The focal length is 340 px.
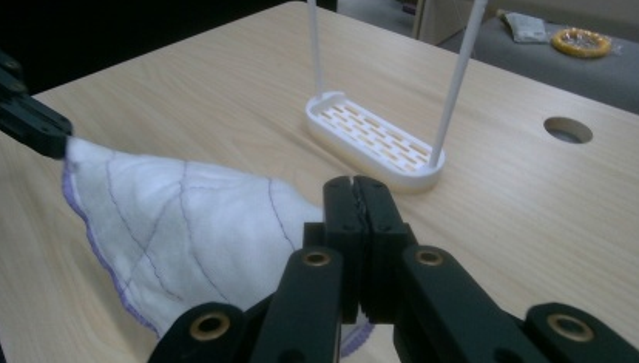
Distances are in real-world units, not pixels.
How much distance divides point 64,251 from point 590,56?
227.8 centimetres

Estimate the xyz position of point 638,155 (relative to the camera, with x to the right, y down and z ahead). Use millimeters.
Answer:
(329, -27, 343)

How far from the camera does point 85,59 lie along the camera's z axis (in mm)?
691

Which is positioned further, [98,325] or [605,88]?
[605,88]

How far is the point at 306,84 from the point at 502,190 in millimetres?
275

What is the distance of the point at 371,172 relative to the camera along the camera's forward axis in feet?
1.077

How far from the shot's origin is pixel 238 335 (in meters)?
0.054

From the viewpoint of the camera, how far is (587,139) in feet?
1.232

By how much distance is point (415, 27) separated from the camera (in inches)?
66.33

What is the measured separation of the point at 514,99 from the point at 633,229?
199mm

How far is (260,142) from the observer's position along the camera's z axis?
375 mm

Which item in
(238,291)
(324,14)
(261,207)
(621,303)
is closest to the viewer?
(238,291)

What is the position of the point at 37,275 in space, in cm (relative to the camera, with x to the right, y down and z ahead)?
(-22.7, 7.6, 26.8)

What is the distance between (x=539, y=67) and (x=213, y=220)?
1.995 m

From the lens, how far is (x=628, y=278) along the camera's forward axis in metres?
0.252

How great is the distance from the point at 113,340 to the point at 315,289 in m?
0.242

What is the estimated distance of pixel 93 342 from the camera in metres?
0.233

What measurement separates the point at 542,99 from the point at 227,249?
0.439 m

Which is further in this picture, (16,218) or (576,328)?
(16,218)

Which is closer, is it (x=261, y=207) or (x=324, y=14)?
(x=261, y=207)

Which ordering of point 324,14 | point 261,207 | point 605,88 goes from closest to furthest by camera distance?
point 261,207, point 324,14, point 605,88

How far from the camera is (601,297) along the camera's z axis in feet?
0.797

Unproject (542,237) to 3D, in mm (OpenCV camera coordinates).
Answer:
(188, 47, 280)
